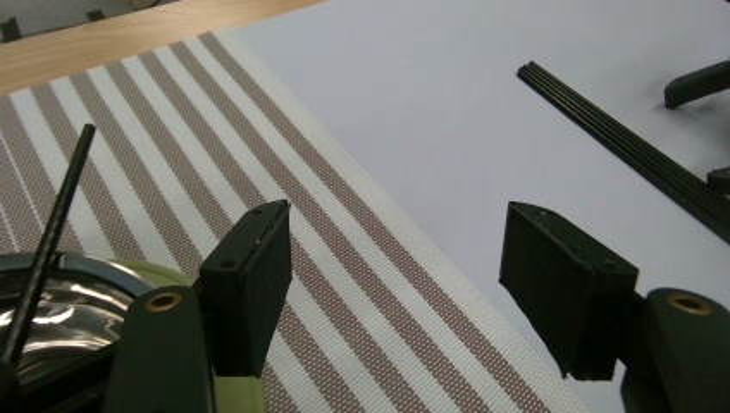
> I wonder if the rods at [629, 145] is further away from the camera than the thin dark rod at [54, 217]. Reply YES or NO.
YES.
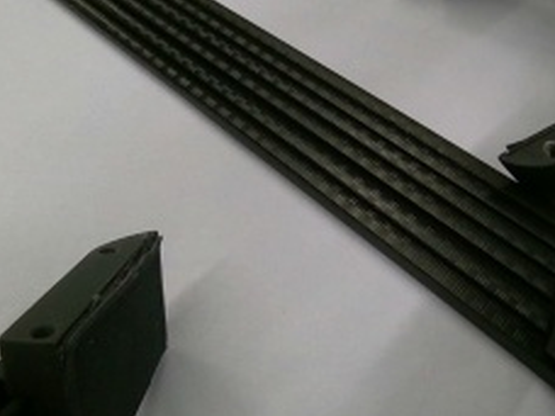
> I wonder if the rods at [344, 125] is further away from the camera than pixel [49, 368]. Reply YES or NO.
YES.
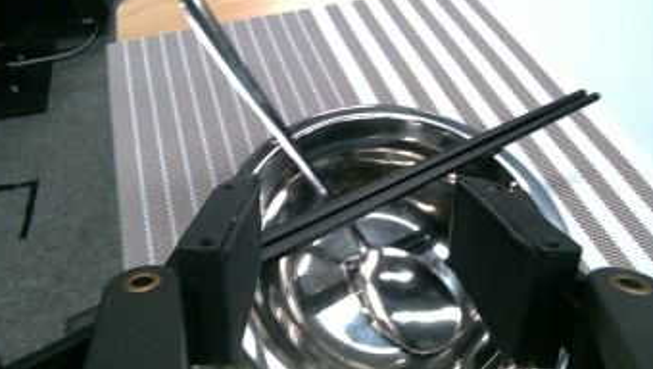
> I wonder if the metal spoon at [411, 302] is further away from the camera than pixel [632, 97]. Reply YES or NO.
NO.
